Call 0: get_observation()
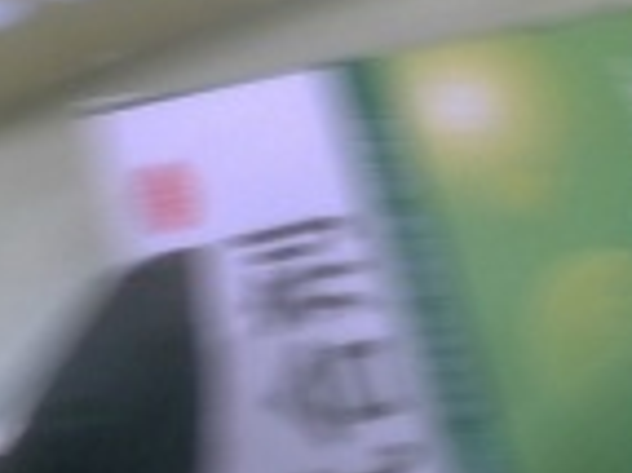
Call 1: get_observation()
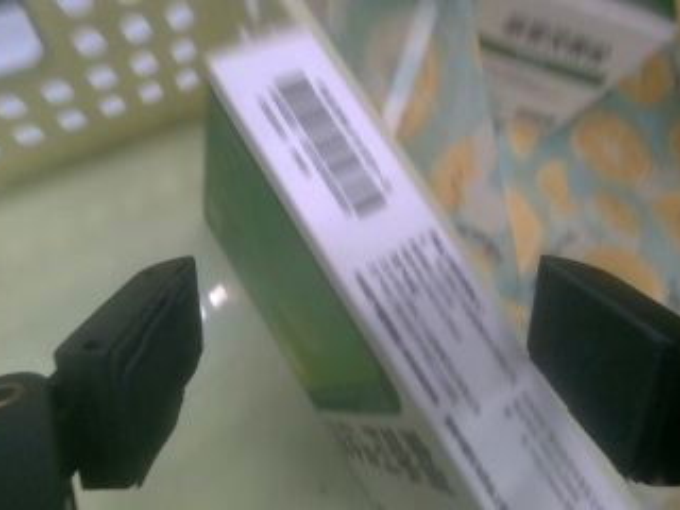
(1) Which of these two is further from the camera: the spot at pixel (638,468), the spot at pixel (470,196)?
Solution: spot at pixel (470,196)
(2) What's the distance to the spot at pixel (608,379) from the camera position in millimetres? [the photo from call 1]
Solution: 74
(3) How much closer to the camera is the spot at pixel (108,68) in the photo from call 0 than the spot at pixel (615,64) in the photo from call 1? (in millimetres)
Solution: 29
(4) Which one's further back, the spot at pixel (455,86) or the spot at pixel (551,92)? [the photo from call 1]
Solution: spot at pixel (551,92)
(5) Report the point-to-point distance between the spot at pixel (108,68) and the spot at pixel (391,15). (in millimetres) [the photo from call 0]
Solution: 52
